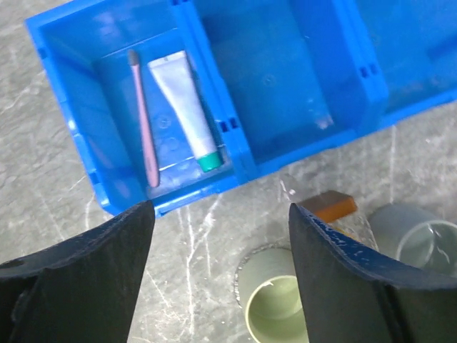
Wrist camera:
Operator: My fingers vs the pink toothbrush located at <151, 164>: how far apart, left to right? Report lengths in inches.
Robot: 4.2 inches left.
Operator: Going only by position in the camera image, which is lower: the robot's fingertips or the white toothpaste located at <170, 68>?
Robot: The robot's fingertips.
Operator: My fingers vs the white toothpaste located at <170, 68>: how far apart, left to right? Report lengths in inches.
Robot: 3.1 inches left.
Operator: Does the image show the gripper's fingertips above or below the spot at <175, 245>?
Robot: Above.
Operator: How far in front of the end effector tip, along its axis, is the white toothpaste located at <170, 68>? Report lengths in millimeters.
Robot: About 277 millimeters.
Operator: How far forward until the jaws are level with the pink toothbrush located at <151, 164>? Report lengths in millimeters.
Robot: About 188 millimeters.
